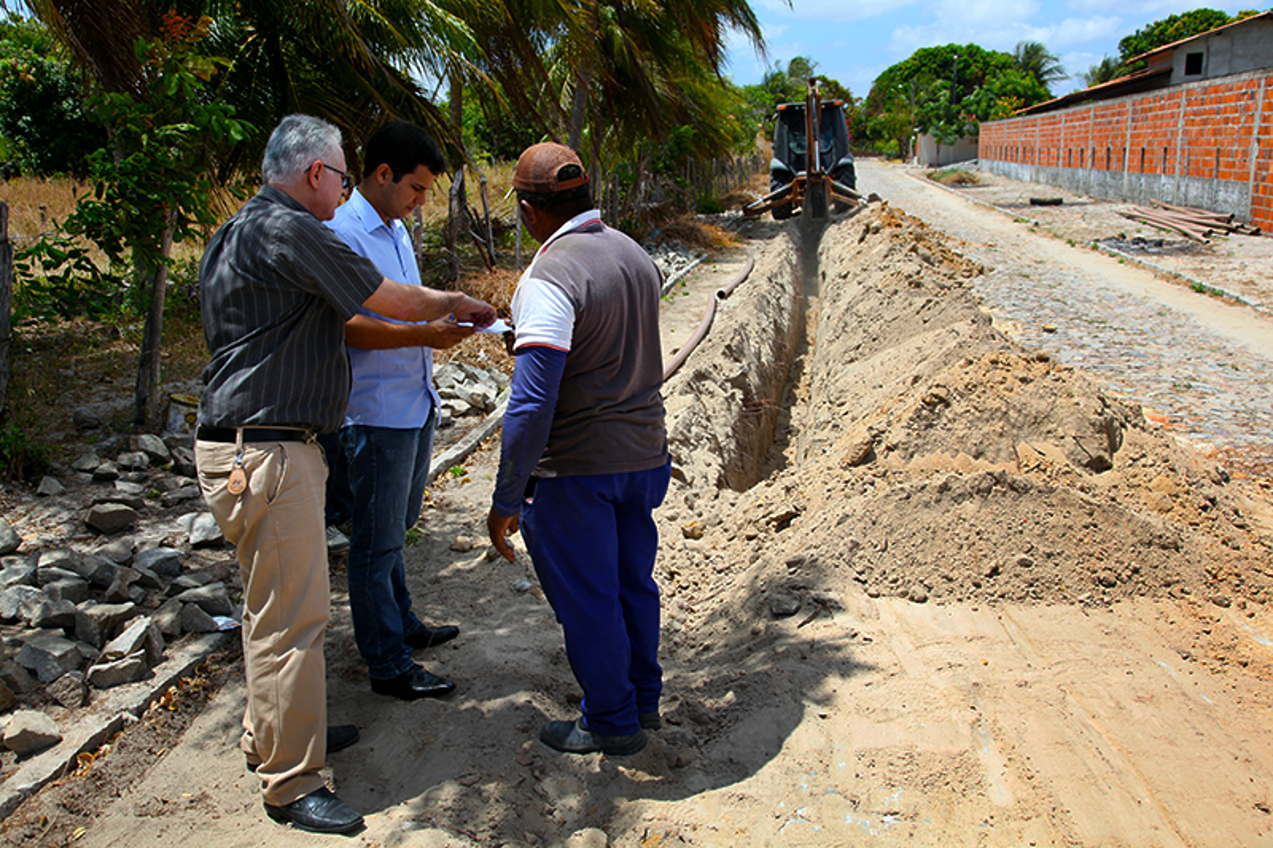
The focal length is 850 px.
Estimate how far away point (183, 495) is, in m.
4.945
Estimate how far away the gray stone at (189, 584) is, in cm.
394.4
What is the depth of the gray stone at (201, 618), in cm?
366.8
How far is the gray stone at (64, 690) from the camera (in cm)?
312.5
